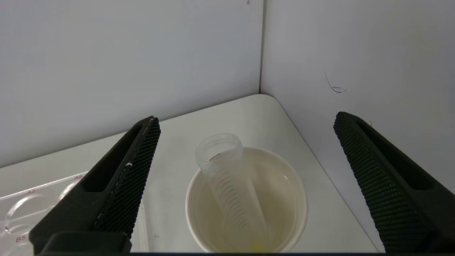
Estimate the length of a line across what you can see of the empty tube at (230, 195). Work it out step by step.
Real size ≈ 2.8 cm
Opposite edges: (217, 201), (253, 187)
Apparent size = sqrt((253 - 217)^2 + (201 - 187)^2) = 39 px
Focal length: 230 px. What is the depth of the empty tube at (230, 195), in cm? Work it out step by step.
Distance = focal length * real size / apparent size = 230 * 2.8 / 39 = 16.5 cm
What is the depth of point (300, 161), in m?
0.260
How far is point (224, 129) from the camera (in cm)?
29.8
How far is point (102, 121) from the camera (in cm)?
29.7
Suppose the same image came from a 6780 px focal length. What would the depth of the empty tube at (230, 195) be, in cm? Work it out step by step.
Distance = focal length * real size / apparent size = 6780 * 2.8 / 39 = 486.8 cm
